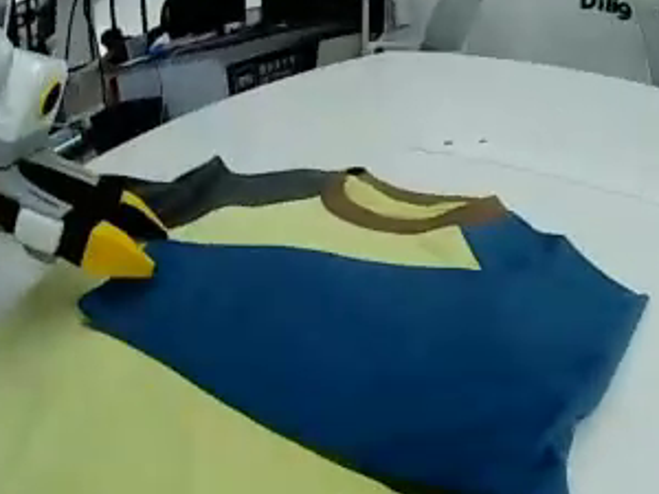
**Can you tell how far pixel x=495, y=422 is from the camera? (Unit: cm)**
Estimated at 17.3 cm.

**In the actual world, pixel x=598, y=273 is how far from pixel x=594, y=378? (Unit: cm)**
Around 8.9 cm.

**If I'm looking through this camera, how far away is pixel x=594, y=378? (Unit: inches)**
Estimated at 6.8 in.

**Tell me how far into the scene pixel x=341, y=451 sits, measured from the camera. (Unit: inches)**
7.4 in or so.

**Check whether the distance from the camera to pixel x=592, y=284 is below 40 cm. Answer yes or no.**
yes

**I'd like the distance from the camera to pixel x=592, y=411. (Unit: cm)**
Roughly 16.5 cm from the viewpoint.

